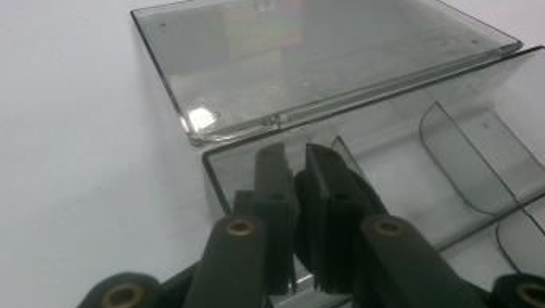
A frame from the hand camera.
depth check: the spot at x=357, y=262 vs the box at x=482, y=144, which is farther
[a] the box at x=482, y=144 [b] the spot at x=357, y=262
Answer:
a
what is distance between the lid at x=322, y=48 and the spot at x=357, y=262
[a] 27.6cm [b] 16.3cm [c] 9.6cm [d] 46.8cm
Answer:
b
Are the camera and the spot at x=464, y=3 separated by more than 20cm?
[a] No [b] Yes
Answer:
b
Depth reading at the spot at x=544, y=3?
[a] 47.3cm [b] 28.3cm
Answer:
b
